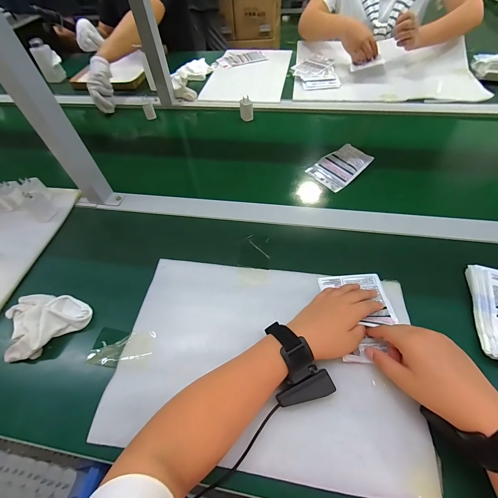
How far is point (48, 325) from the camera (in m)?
0.399
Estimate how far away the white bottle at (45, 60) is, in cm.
97.1
